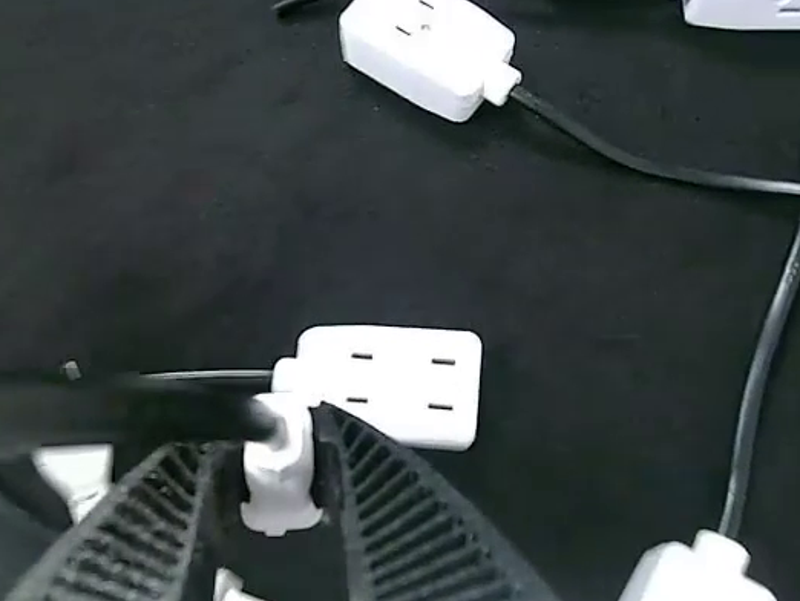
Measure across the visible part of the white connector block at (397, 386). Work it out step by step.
Real size ~ 5.4 cm
Opposite edges: (273, 377), (478, 392)
Size in pixels = sqrt((478 - 273)**2 + (392 - 377)**2) = 206 px
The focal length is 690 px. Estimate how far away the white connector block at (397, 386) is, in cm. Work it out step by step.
Depth = focal length * real size / size in pixels = 690 * 5.4 / 206 = 18.1 cm
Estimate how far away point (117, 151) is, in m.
0.237
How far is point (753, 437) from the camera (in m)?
0.189
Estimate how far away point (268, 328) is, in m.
0.213
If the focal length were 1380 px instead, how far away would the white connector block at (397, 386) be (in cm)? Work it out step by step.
Depth = focal length * real size / size in pixels = 1380 * 5.4 / 206 = 36.2 cm
